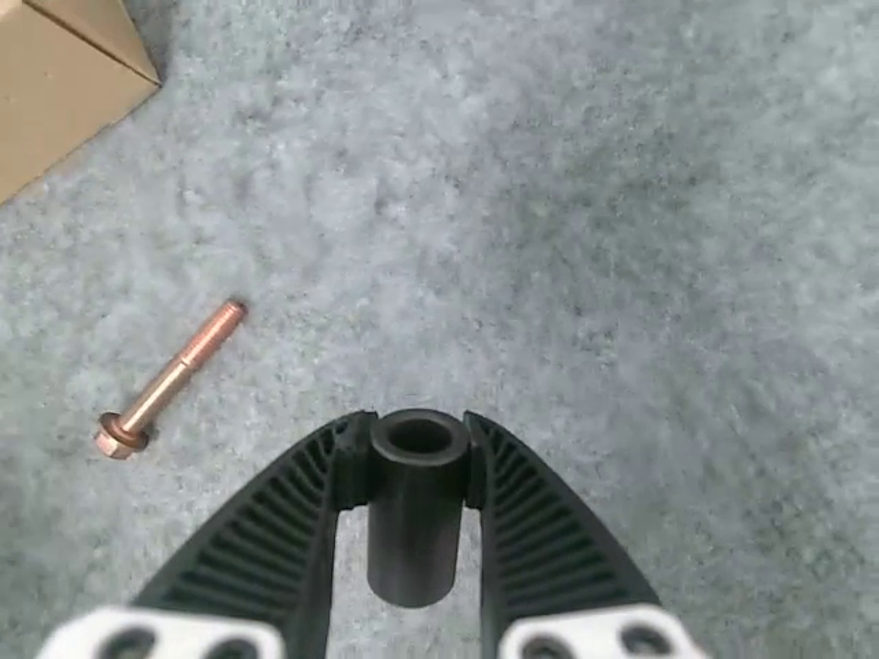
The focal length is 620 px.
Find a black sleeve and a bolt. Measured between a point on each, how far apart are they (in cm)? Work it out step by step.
Black sleeve: pixel (416, 515), depth ≈ 12.1 cm
Bolt: pixel (172, 382), depth ≈ 23.6 cm
Difference across the image ≈ 9.6 cm
Depth difference = 23.6 − 12.1 = 11.5 cm
Total distance = √(difference across the image² + depth difference²) = √(9.6² + 11.5²) = 15.0 cm
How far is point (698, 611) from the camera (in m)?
0.20
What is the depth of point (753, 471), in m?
0.19
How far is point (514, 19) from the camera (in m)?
0.22
